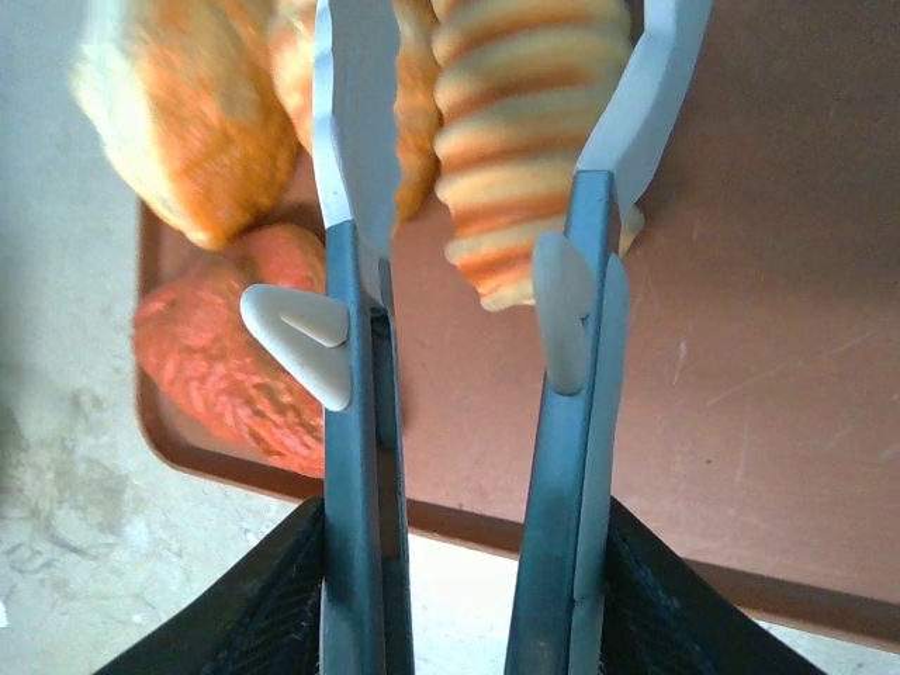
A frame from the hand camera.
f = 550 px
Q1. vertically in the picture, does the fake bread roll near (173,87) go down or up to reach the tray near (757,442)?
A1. down

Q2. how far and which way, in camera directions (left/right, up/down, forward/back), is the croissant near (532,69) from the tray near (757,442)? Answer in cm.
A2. left 7.5, up 11.3, back 1.5

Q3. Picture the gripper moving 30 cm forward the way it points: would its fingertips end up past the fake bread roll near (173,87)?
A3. yes

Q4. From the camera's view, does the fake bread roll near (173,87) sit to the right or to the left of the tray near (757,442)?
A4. left

